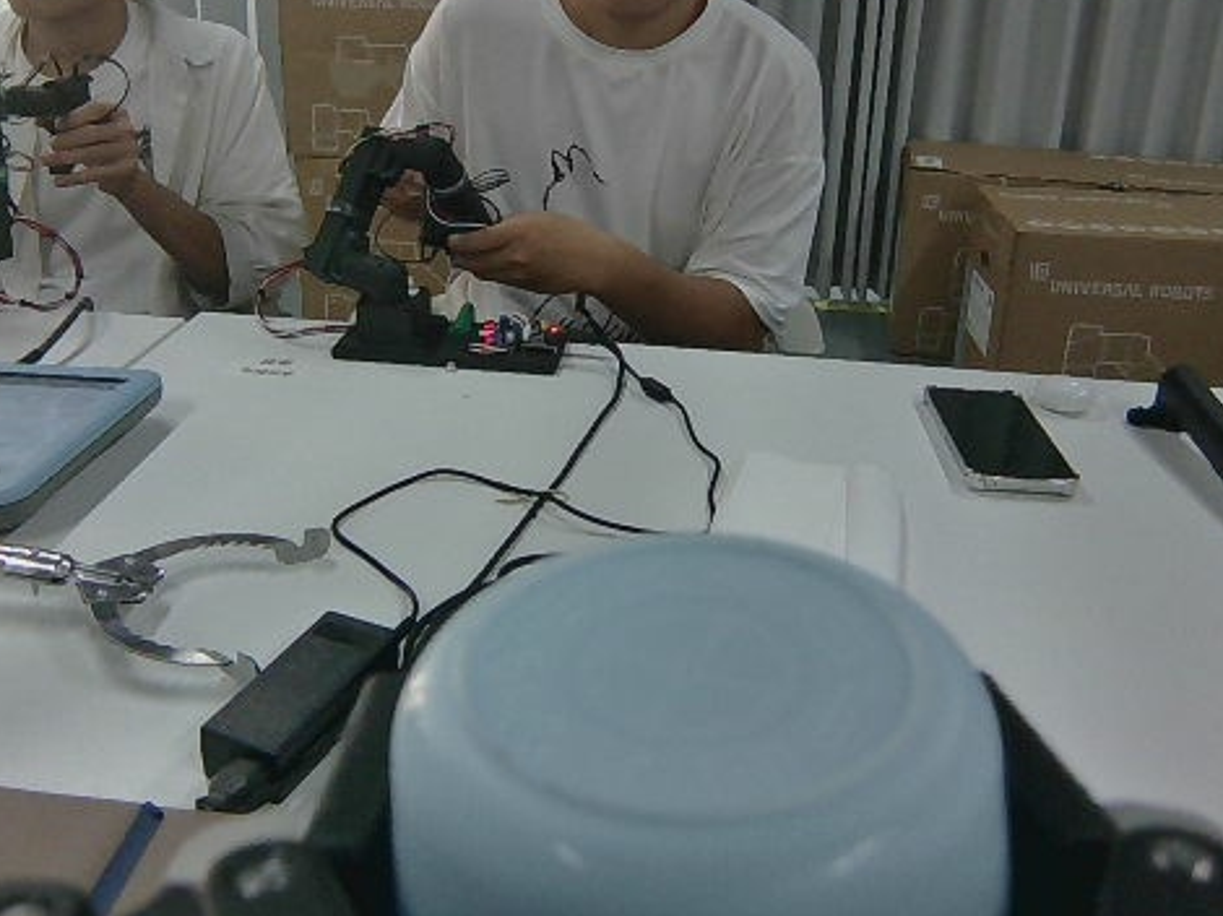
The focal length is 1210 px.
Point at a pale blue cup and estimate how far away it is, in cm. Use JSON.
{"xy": [654, 724], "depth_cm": 11.3}
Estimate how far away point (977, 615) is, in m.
0.715
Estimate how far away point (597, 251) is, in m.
1.260
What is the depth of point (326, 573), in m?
0.737
